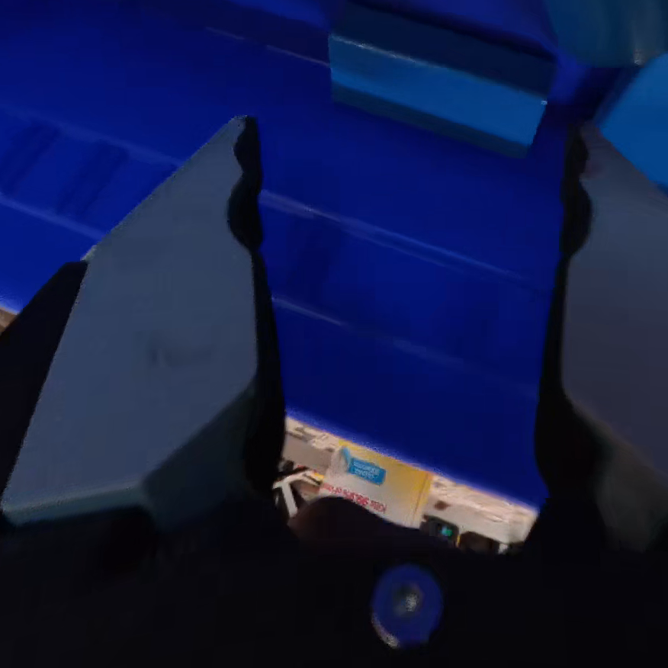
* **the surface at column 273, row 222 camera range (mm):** 176
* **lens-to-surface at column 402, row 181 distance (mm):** 175
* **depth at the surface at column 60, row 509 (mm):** 71
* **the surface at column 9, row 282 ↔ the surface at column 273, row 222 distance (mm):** 72
